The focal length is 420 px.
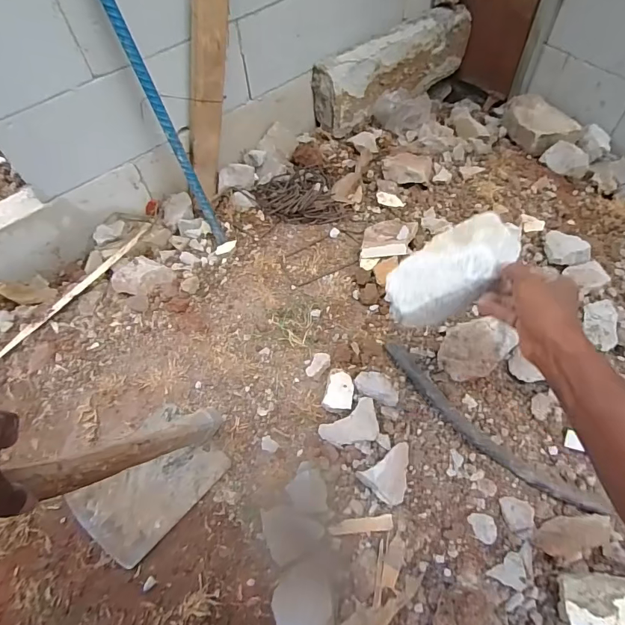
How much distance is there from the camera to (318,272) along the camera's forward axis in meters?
1.019

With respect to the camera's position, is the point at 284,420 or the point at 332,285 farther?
the point at 332,285

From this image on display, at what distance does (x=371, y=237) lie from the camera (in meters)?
1.019

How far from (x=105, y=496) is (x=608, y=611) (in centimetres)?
81.8

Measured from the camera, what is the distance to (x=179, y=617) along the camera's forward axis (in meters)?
0.680

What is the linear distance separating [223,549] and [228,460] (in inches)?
5.86

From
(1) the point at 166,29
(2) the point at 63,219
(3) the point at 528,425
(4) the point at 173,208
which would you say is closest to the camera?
(3) the point at 528,425

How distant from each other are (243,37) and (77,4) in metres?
0.392

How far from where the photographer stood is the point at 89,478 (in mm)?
465

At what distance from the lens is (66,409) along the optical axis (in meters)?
0.889

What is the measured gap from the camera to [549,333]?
0.441m

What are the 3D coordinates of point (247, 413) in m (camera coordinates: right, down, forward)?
(-0.132, 0.203, 0.853)

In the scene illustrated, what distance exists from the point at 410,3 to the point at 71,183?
3.846ft

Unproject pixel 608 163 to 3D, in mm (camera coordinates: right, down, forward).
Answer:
(894, -450, 1275)

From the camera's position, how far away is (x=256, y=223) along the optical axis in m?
1.151

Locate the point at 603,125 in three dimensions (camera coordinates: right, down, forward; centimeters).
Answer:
(88.3, -56.6, 128.2)

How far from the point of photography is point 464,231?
0.579 meters

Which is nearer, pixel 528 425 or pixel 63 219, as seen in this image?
pixel 528 425

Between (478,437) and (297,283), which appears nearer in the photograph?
(478,437)

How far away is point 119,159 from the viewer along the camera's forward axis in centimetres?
107.1

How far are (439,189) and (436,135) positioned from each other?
264 mm

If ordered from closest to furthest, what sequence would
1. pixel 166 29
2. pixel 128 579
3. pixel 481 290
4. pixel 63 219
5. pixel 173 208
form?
pixel 481 290 < pixel 128 579 < pixel 166 29 < pixel 63 219 < pixel 173 208

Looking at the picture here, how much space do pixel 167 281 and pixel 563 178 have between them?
113.3 cm
